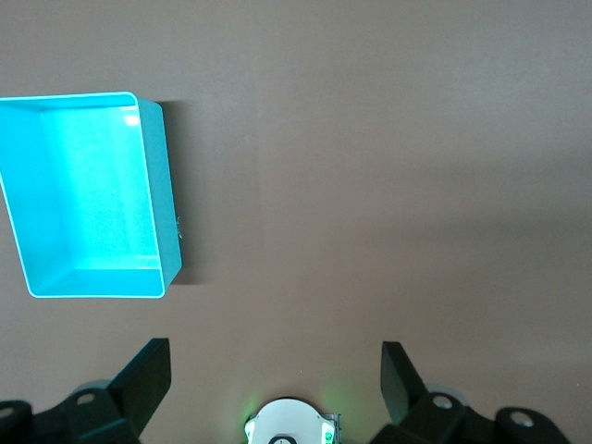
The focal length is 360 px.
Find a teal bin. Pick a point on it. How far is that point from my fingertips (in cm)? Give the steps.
Where the fingertips would meet: at (276, 361), depth ≈ 16.4 cm
Teal bin: at (85, 176), depth ≈ 65.1 cm
Forward = object depth - fingertip depth = 65.1 - 16.4 = 48.7 cm
Right of the fingertips ≈ -38.0 cm
Down from the fingertips ≈ -15.3 cm
Total distance = √(forward² + right² + down²) = √(48.7² + (-38.0)² + (-15.3)²) = 63.6 cm
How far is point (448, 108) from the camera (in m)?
0.58
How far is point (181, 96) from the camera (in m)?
0.60
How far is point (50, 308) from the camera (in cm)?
72.9
